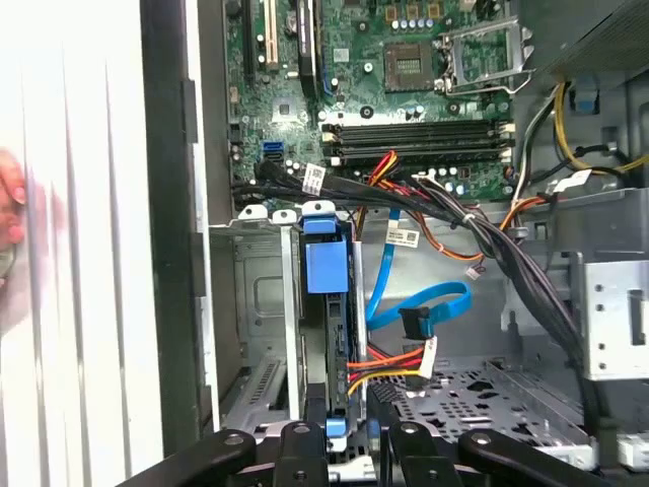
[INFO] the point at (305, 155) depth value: 348 millimetres
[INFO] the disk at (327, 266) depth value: 209 millimetres
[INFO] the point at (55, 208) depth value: 372 millimetres
